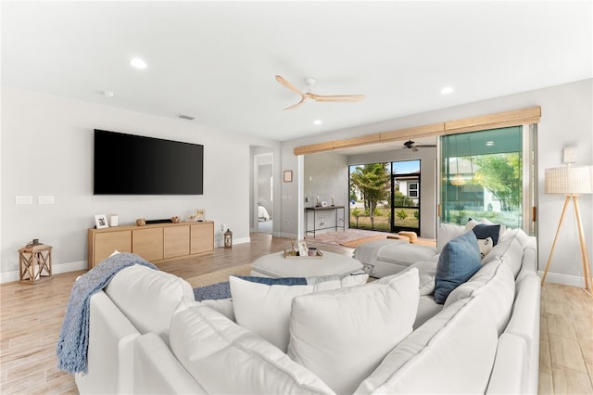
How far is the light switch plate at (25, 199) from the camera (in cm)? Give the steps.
Endpoints: (15, 200), (32, 200)
Actual span ≈ 23.9 cm
Apparent span = 32 - 15 = 17 px
Focal length ≈ 270 px
Depth = focal length × actual span / apparent span = 270 × 23.9 / 17 = 379.6 cm
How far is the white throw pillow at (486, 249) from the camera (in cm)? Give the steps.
Endpoints: (479, 239), (483, 259)
Actual span ≈ 18.6 cm
Apparent span = √((483 - 479)² + (259 - 239)²) = 20 px
Depth = focal length × actual span / apparent span = 270 × 18.6 / 20 = 251.1 cm
